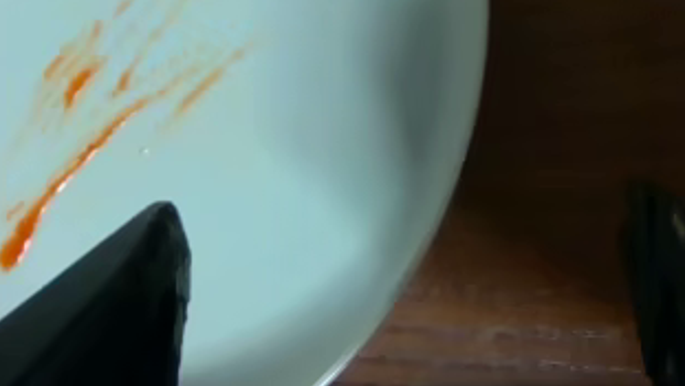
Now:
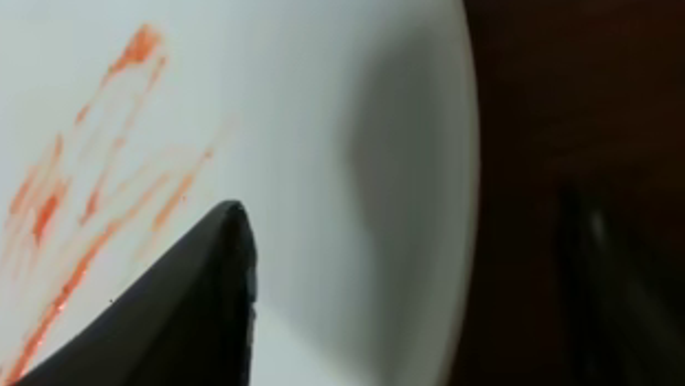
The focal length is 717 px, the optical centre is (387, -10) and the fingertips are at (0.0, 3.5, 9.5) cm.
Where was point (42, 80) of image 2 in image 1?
out of view
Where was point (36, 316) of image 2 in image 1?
[60, 166]
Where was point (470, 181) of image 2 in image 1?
[469, 108]
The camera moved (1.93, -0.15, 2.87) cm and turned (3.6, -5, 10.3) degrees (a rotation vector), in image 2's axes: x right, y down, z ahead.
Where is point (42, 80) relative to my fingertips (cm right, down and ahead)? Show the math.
Same point in image 1: out of view, so can't triangulate
Estimated depth ≈ 16.7 cm
Right of the camera = (x − centre x) × depth ÷ focal length = (42 − 387) × 16.7 ÷ 717 = -8.0 cm
Down from the camera = (y − centre y) × depth ÷ focal length = (80 − (-10)) × 16.7 ÷ 717 = 2.1 cm
From the fingertips = (right, down, depth) − fingertips = (-8.0, 2.1, 16.7) − (0.0, 3.5, 9.5) = (-8.0, -1.4, 7.2) cm
Would closing now pinch that exact spot? no
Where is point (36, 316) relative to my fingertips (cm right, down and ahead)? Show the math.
Same point in image 1: (60, 166)
Lens distortion: small
With the camera's turn undone = (60, 166) rotated by (-3.6, 5, -10.3) degrees = (167, 257)
Shift in x = 167 − 36 = 131 px
Pixels from centre = 167 − 387 = -220 px
Depth = (focal length × move right − pixels from centre × move ahead) ÷ shift = (717 × 1.93 − (-220) × 2.87) ÷ 131 = (1383.81 − (-631.4)) ÷ 131 = 2015.21 ÷ 131 = 15.4 cm
Right of the camera = (x − centre x) × depth ÷ focal length = (36 − 387) × 15.4 ÷ 717 = -7.5 cm
Down from the camera = (y − centre y) × depth ÷ focal length = (316 − (-10)) × 15.4 ÷ 717 = 7.0 cm
From the fingertips = (right, down, depth) − fingertips = (-7.5, 7.0, 15.4) − (0.0, 3.5, 9.5) = (-7.5, 3.5, 5.9) cm
Would closing now pinch that exact spot? no
